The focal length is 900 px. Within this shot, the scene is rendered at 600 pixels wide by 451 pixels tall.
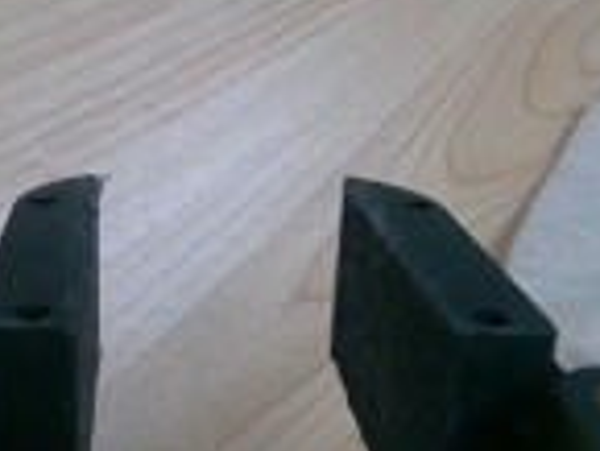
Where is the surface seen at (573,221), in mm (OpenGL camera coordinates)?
(53, 1, -191)

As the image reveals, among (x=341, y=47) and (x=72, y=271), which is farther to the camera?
(x=341, y=47)

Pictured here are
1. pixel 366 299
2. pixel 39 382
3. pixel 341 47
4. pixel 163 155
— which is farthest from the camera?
pixel 341 47

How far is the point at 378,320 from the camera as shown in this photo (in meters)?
0.10

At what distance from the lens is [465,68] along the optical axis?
21.5 cm

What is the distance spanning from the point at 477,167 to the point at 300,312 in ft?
0.18

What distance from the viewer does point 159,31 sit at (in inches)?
7.75

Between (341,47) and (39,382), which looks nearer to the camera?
(39,382)

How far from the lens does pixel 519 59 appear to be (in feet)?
0.72

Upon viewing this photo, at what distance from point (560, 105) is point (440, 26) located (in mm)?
32

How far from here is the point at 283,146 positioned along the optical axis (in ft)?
0.62

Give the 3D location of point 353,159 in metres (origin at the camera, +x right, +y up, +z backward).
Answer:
(0.010, 0.014, -0.191)

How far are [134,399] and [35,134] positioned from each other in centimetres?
5.8

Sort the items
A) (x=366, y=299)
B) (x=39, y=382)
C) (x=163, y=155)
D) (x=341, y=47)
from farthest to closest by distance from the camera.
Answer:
(x=341, y=47) > (x=163, y=155) > (x=366, y=299) > (x=39, y=382)

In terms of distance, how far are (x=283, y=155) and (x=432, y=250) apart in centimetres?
9.8

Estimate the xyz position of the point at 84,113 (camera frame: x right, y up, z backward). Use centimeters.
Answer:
(-4.4, 2.3, -17.9)

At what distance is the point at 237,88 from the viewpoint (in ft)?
0.64

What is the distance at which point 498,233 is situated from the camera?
190mm

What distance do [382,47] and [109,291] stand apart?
91mm

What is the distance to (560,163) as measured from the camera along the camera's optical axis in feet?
0.66

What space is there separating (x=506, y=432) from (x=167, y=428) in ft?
0.26

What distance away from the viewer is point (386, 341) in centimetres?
9.4
